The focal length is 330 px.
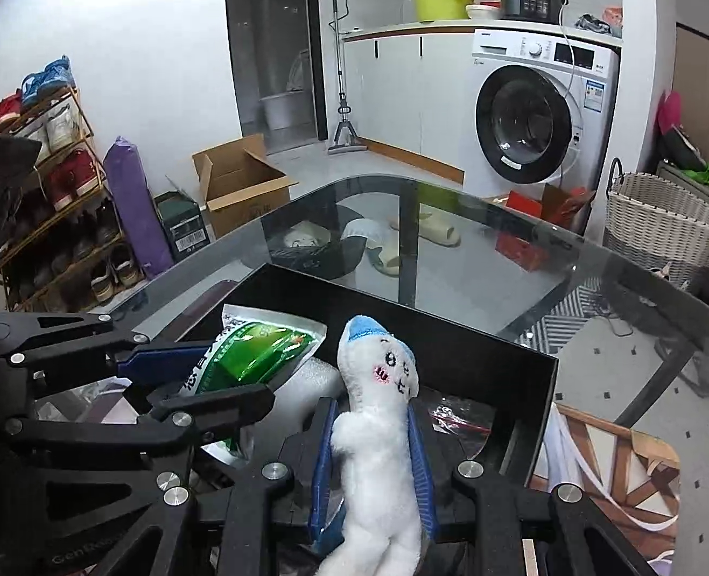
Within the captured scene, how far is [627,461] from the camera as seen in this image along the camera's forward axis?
0.435 feet

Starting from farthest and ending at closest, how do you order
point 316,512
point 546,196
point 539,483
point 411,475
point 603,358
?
point 546,196 → point 603,358 → point 539,483 → point 411,475 → point 316,512

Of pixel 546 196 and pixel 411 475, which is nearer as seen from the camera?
pixel 411 475

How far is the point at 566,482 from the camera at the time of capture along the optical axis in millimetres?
135

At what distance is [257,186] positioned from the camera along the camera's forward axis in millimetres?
1109

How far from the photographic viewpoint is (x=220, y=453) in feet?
0.419

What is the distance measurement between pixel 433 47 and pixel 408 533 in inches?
70.24

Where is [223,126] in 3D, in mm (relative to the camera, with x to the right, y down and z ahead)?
(-569, -711, 1232)

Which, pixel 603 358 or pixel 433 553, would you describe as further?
pixel 603 358

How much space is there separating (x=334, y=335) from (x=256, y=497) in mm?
127

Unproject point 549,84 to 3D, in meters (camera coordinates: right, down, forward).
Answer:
(0.622, -0.700, 0.798)

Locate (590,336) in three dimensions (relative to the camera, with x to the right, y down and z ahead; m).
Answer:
(0.225, 0.040, 0.255)

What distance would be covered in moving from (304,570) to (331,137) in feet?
7.768

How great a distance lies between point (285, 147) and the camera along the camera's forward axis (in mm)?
2168

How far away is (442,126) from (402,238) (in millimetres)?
1336

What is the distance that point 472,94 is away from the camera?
114.6 centimetres

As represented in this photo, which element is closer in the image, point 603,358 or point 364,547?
point 364,547

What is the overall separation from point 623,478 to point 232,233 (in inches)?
18.50

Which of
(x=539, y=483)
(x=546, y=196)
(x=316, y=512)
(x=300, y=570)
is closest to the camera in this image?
(x=316, y=512)

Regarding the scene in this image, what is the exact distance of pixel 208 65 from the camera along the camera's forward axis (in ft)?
3.428

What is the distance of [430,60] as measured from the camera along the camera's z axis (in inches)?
52.59

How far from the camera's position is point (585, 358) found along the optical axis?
0.237 meters

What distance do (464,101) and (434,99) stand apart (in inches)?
8.84
